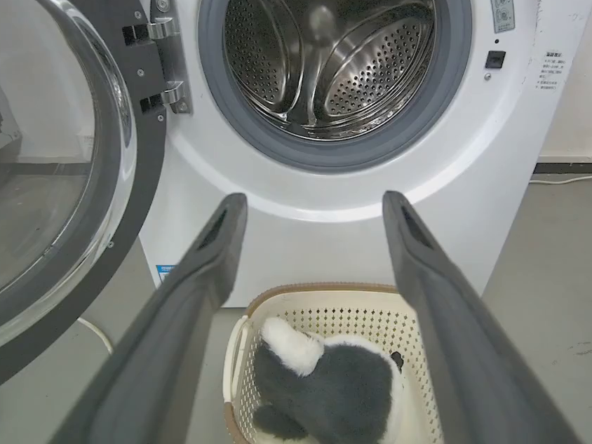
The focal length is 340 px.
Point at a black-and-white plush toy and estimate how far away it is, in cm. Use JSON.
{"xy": [327, 379], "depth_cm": 44.6}
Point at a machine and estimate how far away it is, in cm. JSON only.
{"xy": [302, 73], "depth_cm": 78.0}
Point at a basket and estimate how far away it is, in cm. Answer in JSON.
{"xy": [327, 309], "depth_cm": 55.3}
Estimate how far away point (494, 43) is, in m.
0.426
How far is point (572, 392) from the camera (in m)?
0.550
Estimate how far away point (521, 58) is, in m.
0.431
